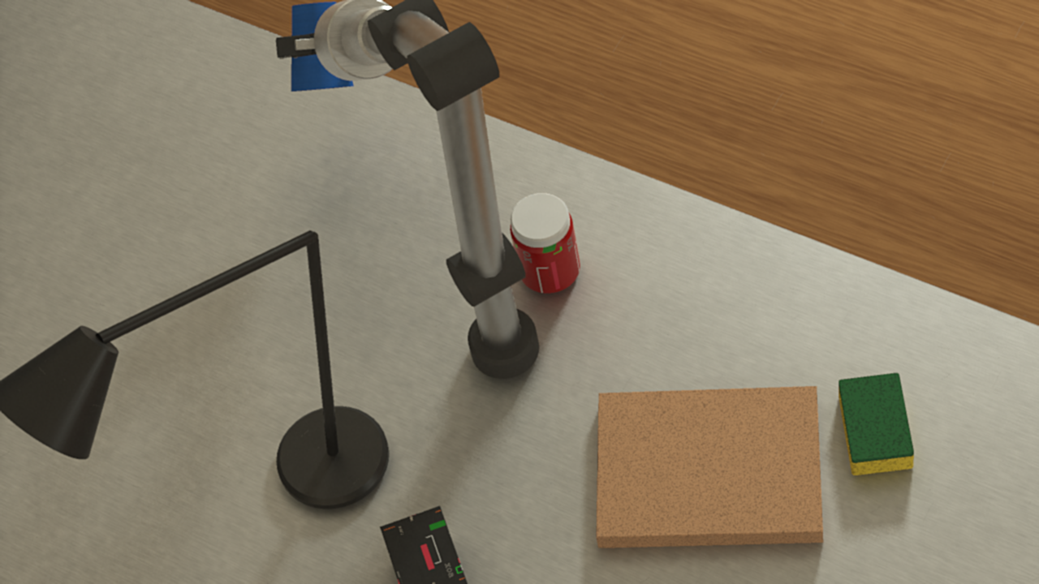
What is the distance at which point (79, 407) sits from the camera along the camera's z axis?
77.02 inches

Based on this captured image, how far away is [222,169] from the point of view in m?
2.62

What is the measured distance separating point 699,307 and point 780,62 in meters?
1.10

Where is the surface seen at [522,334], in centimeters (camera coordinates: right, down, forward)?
(0.3, 4.4, 240.8)

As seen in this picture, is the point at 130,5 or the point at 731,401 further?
the point at 130,5

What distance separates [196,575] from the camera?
233.9 centimetres

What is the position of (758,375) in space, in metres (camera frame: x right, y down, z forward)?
(0.247, 0.086, 2.387)

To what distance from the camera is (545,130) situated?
3449 millimetres

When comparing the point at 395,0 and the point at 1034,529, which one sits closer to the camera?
the point at 1034,529

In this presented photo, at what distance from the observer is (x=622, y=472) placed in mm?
2317

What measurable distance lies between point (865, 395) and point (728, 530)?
0.20 m

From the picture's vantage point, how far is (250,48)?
2712mm

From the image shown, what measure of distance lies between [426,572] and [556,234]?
39.1 cm

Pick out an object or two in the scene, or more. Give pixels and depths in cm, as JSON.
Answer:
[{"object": "sponge", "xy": [876, 423], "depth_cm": 230.3}]

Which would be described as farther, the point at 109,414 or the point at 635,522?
the point at 109,414

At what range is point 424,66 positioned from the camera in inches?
76.90

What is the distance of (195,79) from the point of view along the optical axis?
2.70 m

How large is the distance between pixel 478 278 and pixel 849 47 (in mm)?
1349
